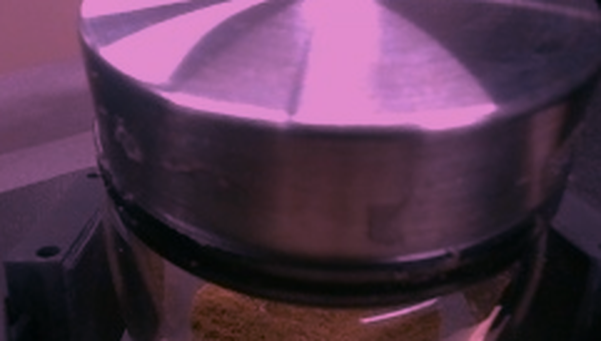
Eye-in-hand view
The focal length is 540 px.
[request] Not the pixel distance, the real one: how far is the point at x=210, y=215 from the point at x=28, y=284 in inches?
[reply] My estimate is 1.3 in.
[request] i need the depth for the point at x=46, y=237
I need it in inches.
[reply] Somewhere near 2.9 in.
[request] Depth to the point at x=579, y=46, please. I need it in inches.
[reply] Somewhere near 2.3 in.
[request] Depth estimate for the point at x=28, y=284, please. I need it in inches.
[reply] About 2.7 in.
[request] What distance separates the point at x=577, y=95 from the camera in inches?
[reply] Roughly 2.1 in.
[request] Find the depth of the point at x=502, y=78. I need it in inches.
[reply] The point at x=502, y=78 sits about 2.1 in away.
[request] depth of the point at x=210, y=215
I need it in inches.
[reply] About 2.1 in.
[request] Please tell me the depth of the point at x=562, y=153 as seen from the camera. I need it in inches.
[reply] It's about 2.3 in away.
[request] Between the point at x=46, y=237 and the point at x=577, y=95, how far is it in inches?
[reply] roughly 2.6 in
